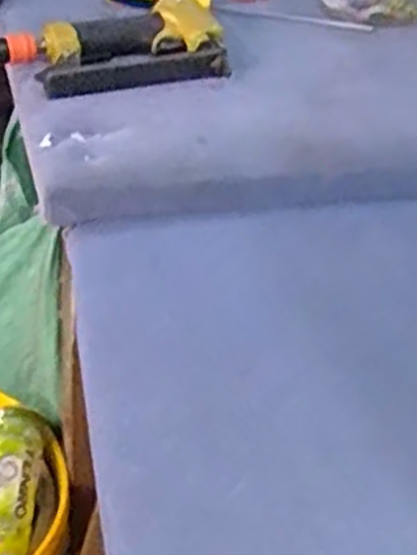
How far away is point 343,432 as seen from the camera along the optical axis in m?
0.577

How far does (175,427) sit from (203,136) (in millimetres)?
286

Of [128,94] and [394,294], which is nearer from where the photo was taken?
[394,294]

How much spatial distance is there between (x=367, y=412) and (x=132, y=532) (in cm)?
17.7

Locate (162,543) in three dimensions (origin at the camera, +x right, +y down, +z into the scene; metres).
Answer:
(-0.026, 0.153, 0.509)

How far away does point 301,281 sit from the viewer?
67.7 centimetres

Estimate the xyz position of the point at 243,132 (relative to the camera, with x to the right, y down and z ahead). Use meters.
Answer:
(0.030, -0.126, 0.783)

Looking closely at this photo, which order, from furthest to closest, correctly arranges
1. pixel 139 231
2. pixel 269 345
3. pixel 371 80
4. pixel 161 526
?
pixel 371 80
pixel 139 231
pixel 269 345
pixel 161 526

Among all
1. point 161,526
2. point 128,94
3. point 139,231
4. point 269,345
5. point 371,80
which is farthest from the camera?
point 371,80

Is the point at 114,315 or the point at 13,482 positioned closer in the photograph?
the point at 114,315

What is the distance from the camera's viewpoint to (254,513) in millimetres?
529

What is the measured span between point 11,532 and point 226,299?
17.55 inches

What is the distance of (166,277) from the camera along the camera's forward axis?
67.4cm

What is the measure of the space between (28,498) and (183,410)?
1.475 feet

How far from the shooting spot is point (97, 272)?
67.4cm

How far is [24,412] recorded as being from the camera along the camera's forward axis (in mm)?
1010

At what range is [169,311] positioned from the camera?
65.0cm

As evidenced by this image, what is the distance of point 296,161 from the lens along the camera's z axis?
30.30 inches

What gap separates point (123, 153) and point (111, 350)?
0.201 meters

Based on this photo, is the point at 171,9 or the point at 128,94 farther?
the point at 171,9

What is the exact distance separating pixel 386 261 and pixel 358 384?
134mm

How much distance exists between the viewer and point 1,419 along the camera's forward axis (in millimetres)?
1010

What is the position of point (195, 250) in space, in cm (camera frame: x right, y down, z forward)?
(-1.0, -2.1, 69.7)
